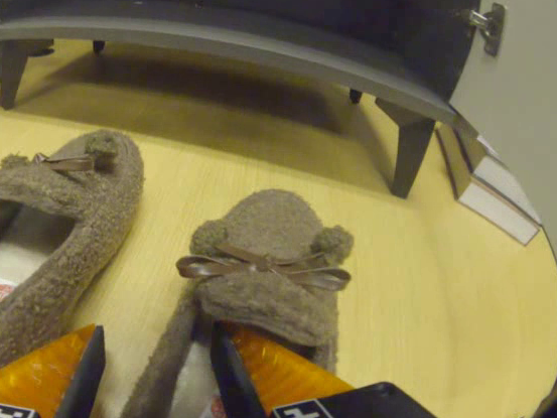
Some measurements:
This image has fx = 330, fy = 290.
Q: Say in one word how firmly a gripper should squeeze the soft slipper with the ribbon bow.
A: Gently
Q: is the dark bottom shelf at (207, 33) behind the surface at (232, 396) depth-wise
Write 1 for yes and 0 for no.
A: 1
Q: How much farther from the camera is the surface at (256, 132) than the wooden floor at (409, 305) in inches?
A: 4.2 in
Q: What depth does the camera see the surface at (42, 183) at in inches?
A: 5.4 in
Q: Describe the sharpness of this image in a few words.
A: Slightly soft and grainy
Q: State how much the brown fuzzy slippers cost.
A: Can't tell from the photo.
Q: Can you tell how far the surface at (343, 353) is from the camera in inches?
A: 8.5 in
